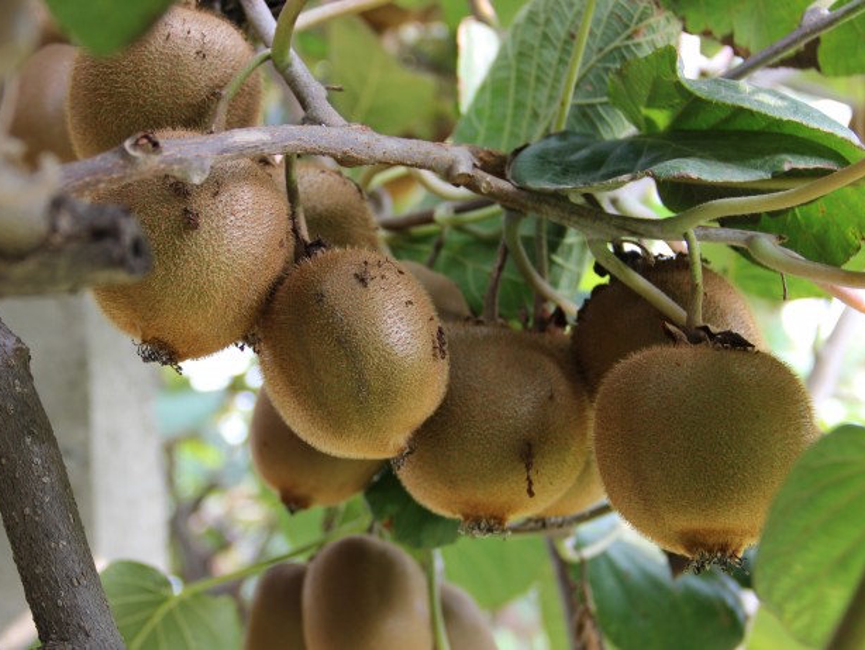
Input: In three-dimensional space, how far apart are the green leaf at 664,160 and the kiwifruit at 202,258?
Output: 13 cm.
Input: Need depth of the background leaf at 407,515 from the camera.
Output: 53 cm.
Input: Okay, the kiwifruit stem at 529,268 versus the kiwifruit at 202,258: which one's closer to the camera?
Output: The kiwifruit.
